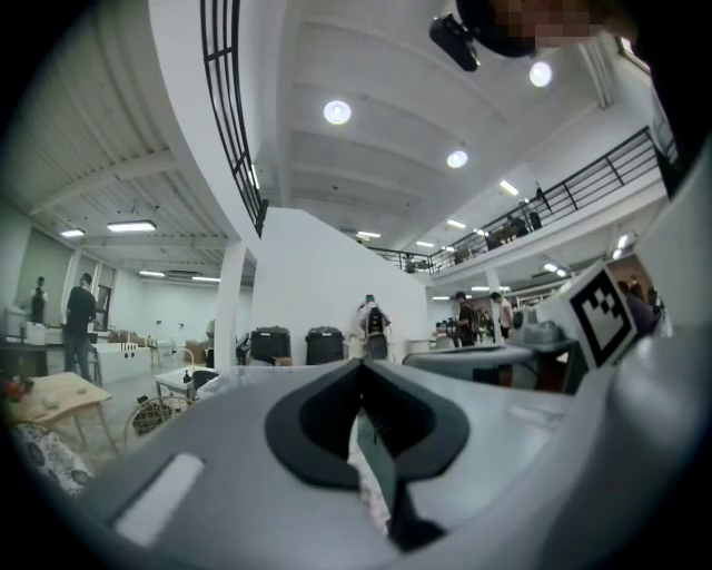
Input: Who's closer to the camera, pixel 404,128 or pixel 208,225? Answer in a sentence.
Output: That's pixel 208,225.
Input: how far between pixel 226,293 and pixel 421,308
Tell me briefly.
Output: 13 ft
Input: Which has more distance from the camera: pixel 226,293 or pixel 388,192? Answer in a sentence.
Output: That would be pixel 388,192.
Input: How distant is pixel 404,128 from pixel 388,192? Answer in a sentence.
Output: The distance is about 8 ft.
